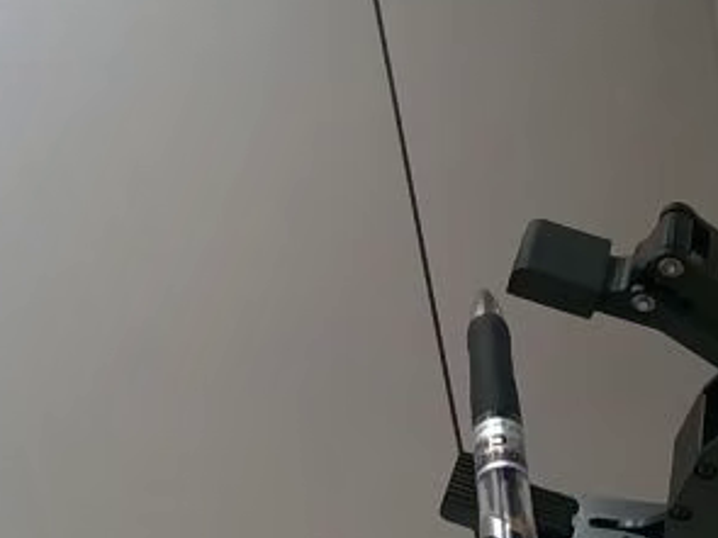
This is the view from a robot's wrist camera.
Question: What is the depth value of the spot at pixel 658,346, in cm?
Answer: 73.4 centimetres

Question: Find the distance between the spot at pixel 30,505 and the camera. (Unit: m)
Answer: 0.439 metres

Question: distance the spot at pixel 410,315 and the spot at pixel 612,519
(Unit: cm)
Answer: 34.6 centimetres

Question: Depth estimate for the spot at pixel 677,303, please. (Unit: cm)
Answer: 19.5 centimetres

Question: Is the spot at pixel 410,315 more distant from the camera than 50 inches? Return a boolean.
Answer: false

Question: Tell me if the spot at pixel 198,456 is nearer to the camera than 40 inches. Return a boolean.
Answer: true

